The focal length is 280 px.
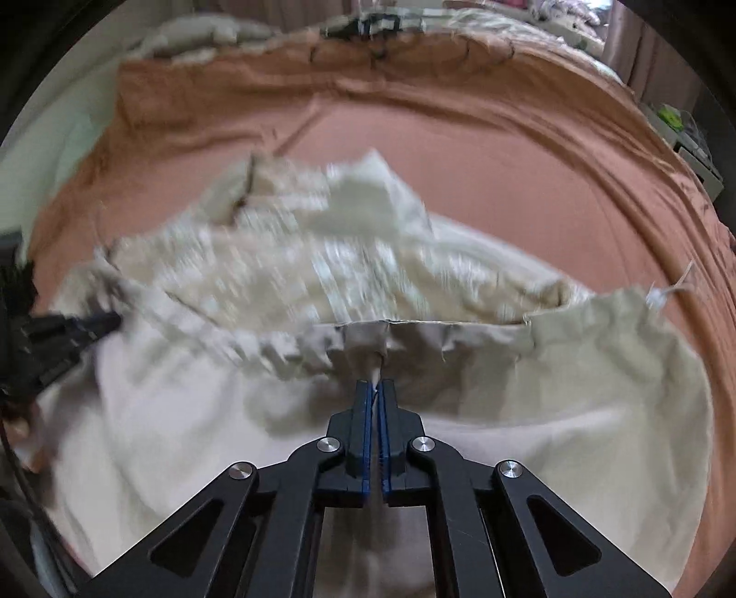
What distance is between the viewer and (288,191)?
22.5 cm

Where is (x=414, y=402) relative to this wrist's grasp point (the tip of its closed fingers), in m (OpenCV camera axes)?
(0.020, 0.005, 0.002)

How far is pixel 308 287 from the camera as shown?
166 mm

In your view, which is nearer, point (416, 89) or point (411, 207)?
point (411, 207)

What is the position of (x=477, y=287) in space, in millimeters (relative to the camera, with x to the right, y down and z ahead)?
(61, -17, 153)

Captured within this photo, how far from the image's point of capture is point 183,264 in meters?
0.19

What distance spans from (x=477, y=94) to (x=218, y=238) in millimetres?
419

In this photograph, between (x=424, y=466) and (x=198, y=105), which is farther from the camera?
(x=198, y=105)

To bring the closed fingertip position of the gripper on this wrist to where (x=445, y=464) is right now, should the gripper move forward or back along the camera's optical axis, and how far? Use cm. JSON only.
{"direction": "back", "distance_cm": 6.1}

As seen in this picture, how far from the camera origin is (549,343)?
0.13 metres

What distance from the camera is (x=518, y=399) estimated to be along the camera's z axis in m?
0.13

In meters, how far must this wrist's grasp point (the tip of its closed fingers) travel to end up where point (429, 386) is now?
0.03

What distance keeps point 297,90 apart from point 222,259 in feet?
1.37

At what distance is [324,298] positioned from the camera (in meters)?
0.16

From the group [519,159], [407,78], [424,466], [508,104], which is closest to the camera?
[424,466]

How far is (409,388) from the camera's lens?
0.13 m

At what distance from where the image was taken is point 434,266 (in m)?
0.16

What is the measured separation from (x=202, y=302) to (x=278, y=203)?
104mm

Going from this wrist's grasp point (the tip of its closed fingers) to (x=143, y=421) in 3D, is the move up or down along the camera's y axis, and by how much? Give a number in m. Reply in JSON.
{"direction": "down", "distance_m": 0.030}

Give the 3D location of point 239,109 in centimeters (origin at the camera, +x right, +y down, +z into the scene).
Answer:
(-25.2, -40.2, 39.6)

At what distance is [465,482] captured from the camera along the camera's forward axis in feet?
0.20

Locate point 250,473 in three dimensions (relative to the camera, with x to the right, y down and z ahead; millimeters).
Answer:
(-32, 42, 63)

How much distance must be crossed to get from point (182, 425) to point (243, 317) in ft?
0.25

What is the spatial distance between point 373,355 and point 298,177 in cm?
19.3

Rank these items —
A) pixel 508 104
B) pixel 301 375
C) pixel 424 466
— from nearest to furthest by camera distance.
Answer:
pixel 424 466, pixel 301 375, pixel 508 104

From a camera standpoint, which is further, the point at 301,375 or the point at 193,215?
the point at 193,215

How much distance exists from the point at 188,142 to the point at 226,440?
0.53 m
